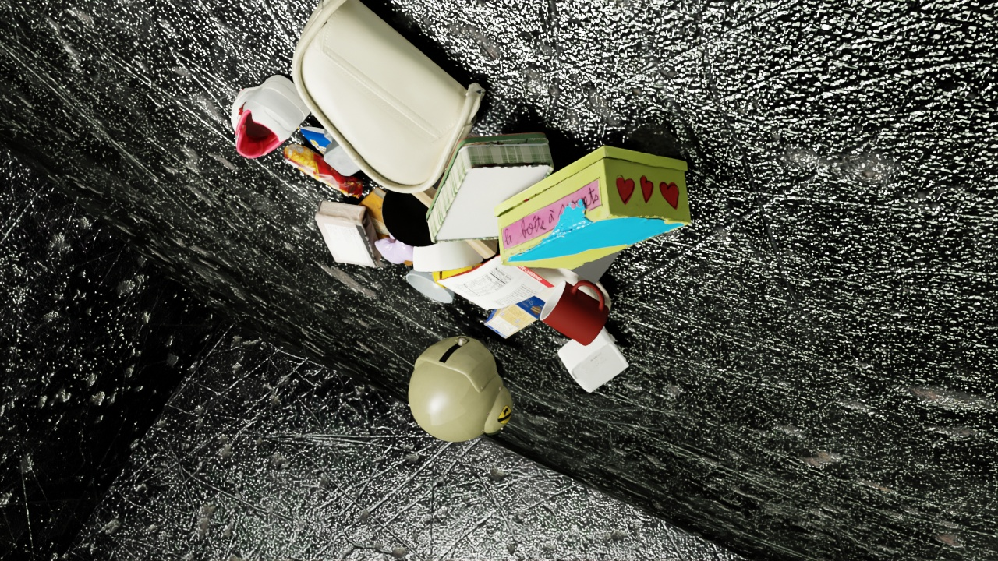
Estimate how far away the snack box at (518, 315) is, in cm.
136.3
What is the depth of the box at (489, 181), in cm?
90.4
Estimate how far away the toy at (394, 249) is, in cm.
134.1
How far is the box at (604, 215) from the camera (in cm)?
82.6
